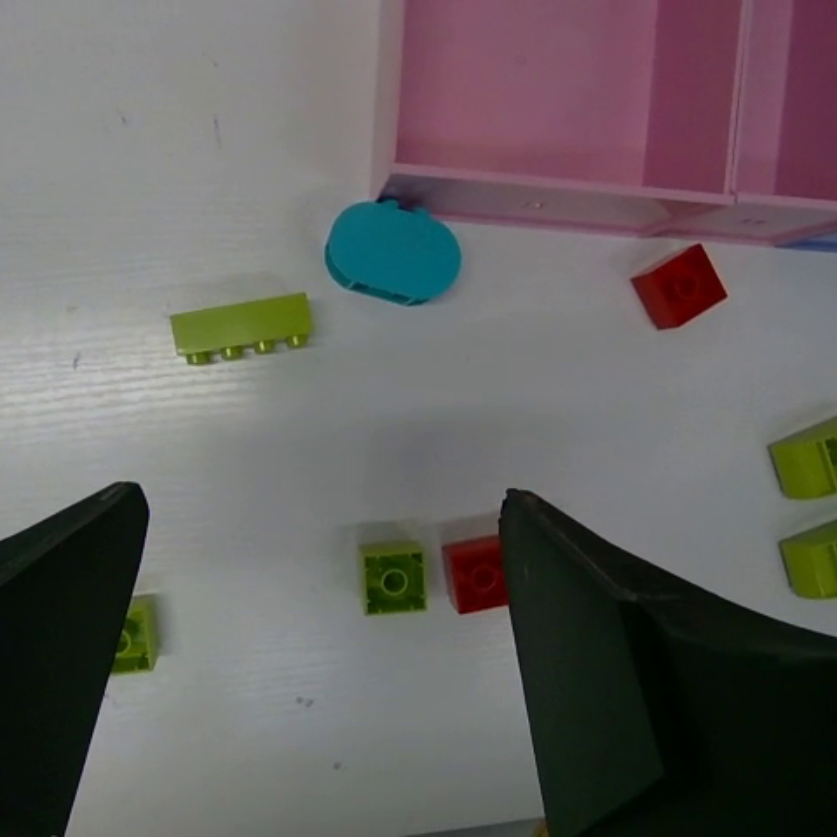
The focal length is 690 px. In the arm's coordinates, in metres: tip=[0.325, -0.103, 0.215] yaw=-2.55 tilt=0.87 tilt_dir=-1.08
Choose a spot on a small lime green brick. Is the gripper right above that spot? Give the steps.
Small lime green brick: pixel (836, 558)
Spot straight below the gripper: (286, 448)
Error right in the image ≈ 0.290 m
Error up in the image ≈ -0.058 m
Image right, in the arm's axes = (cos(yaw), sin(yaw)) = (cos(-2.55), sin(-2.55)) = (-0.830, -0.558)
Image up, in the arm's axes = (-sin(yaw), cos(yaw)) = (0.558, -0.830)
Move = error right × image right + error up × image up = 0.290 × (-0.830, -0.558) + (-0.058) × (0.558, -0.830) = (-0.273, -0.114) m
Target = tip + move = (0.325, -0.103) + (-0.273, -0.114) = (0.052, -0.217) m
Distance to move = √((-0.273)² + (-0.114)²) = 0.296 m
Lined up (within 0.02 m)? 0.296 ≥ 0.02, so no
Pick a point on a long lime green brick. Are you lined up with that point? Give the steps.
Long lime green brick: pixel (227, 330)
Spot straight below the gripper: (286, 448)
Error right in the image ≈ -0.029 m
Error up in the image ≈ 0.056 m
Image right, in the arm's axes = (cos(yaw), sin(yaw)) = (cos(-2.55), sin(-2.55)) = (-0.830, -0.558)
Image up, in the arm's axes = (-sin(yaw), cos(yaw)) = (0.558, -0.830)
Move = error right × image right + error up × image up = -0.029 × (-0.830, -0.558) + 0.056 × (0.558, -0.830) = (0.055, -0.030) m
Target = tip + move = (0.325, -0.103) + (0.055, -0.030) = (0.380, -0.133) m
Distance to move = √(0.055² + (-0.030)²) = 0.063 m
Lined up (within 0.02 m)? 0.063 ≥ 0.02, so no
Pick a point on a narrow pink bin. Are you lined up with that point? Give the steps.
Narrow pink bin: pixel (579, 114)
Spot straight below the gripper: (286, 448)
Error right in the image ≈ 0.150 m
Error up in the image ≈ 0.174 m
Image right, in the arm's axes = (cos(yaw), sin(yaw)) = (cos(-2.55), sin(-2.55)) = (-0.830, -0.558)
Image up, in the arm's axes = (-sin(yaw), cos(yaw)) = (0.558, -0.830)
Move = error right × image right + error up × image up = 0.150 × (-0.830, -0.558) + 0.174 × (0.558, -0.830) = (-0.027, -0.228) m
Target = tip + move = (0.325, -0.103) + (-0.027, -0.228) = (0.298, -0.331) m
Distance to move = √((-0.027)² + (-0.228)²) = 0.230 m
Lined up (within 0.02 m)? 0.230 ≥ 0.02, so no
